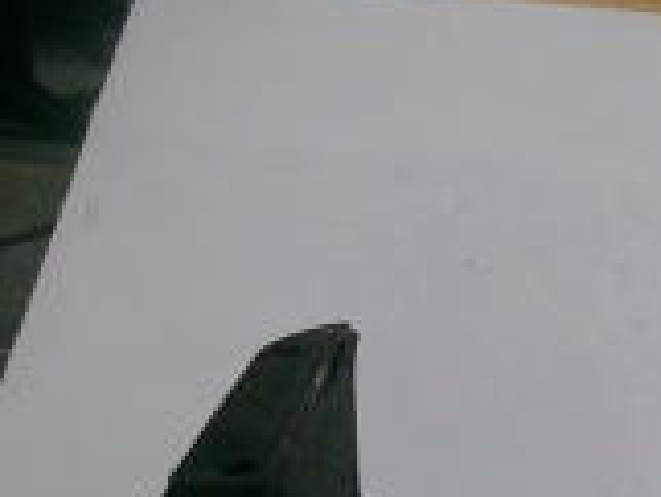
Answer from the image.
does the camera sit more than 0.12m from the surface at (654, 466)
Yes
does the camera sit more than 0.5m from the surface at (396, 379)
No
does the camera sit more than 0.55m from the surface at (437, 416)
No
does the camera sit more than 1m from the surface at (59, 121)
Yes
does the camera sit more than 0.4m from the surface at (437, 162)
No
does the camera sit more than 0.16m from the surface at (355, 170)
Yes
